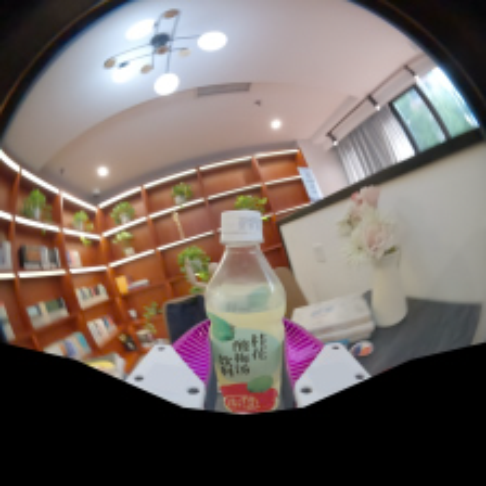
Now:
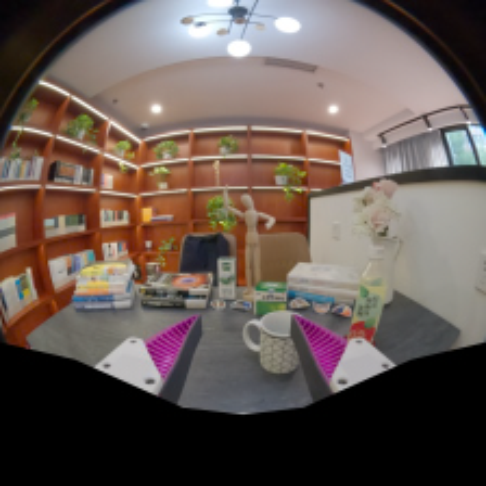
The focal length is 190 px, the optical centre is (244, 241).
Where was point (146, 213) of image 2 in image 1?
[121, 283]
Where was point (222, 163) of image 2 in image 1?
[181, 213]
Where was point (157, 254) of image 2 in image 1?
[144, 322]
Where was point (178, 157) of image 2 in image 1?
[136, 218]
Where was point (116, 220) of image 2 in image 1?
[94, 296]
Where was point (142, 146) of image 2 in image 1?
[98, 214]
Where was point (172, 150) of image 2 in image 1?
[128, 212]
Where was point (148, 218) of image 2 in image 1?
[124, 287]
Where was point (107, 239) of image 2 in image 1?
[91, 318]
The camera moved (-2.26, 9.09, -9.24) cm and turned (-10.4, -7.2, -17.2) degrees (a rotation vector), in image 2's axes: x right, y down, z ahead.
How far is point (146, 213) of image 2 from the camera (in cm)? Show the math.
Same point in image 1: (121, 283)
Lens distortion: too large to triangulate
Depth: about 249.1 cm
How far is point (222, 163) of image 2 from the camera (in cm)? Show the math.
Same point in image 1: (181, 213)
Lens distortion: too large to triangulate
Depth: about 245.6 cm
